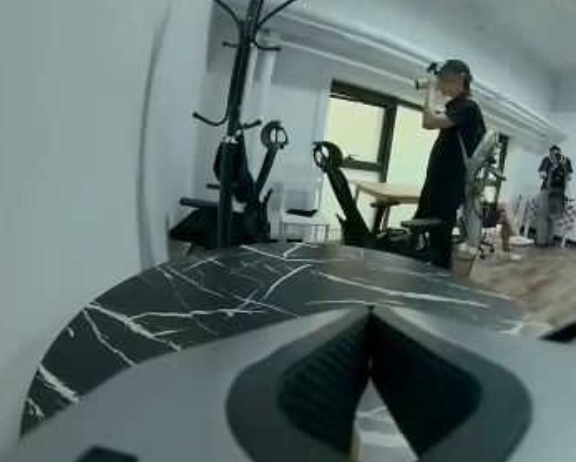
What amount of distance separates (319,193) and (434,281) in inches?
76.73

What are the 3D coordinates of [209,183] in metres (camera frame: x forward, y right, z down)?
(2.130, -0.665, -0.380)

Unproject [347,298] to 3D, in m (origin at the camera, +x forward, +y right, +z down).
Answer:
(0.472, 0.109, 0.132)

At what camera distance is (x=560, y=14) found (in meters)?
1.087

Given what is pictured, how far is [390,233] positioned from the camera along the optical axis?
1573mm

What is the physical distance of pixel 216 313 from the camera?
1.348ft

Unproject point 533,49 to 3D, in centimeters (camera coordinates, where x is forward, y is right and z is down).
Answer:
(197.8, 373.6, -281.8)

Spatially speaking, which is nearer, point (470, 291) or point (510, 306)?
point (510, 306)

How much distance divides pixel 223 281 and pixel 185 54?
4.364ft

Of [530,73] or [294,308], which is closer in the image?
[294,308]

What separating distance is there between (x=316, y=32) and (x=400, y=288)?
211.5cm

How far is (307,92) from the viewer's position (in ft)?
7.092

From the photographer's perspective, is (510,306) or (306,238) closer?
(510,306)

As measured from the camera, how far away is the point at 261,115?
1.941 metres

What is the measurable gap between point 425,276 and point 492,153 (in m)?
1.191

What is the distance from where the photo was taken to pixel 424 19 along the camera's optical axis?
188.3 cm

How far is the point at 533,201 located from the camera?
8.662ft

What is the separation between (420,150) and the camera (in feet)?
9.272

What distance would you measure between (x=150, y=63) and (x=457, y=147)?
1.588 m

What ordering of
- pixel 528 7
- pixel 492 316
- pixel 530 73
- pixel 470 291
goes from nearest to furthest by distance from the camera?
pixel 492 316, pixel 470 291, pixel 528 7, pixel 530 73

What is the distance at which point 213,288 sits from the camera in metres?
0.479

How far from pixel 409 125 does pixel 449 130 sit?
173.7cm

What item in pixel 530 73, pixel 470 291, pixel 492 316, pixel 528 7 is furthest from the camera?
pixel 530 73
